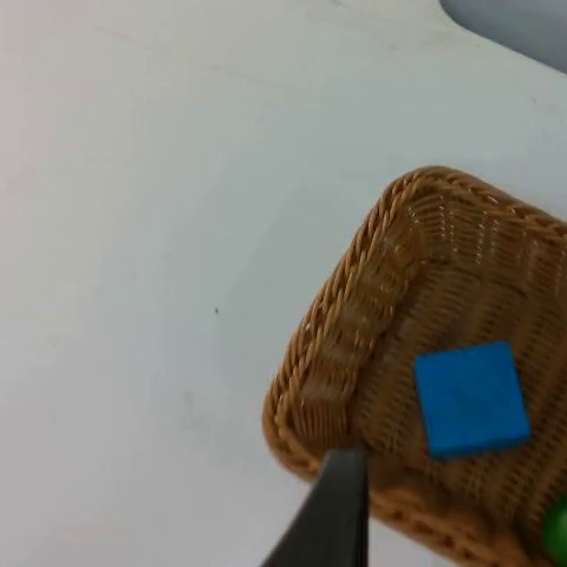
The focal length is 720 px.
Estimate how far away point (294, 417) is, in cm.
37.7
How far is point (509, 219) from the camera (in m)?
0.399
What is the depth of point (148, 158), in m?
0.509
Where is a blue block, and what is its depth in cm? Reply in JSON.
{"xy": [468, 386], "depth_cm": 36.2}
